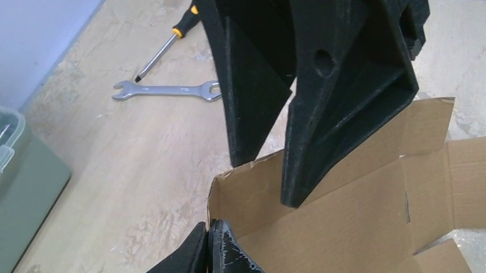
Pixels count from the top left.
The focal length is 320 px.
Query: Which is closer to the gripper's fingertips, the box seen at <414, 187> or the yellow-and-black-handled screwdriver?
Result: The box.
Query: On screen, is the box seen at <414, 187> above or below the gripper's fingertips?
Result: Above.
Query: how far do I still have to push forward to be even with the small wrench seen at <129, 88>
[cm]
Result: 33.4 cm.
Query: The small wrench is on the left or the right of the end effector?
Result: Left.
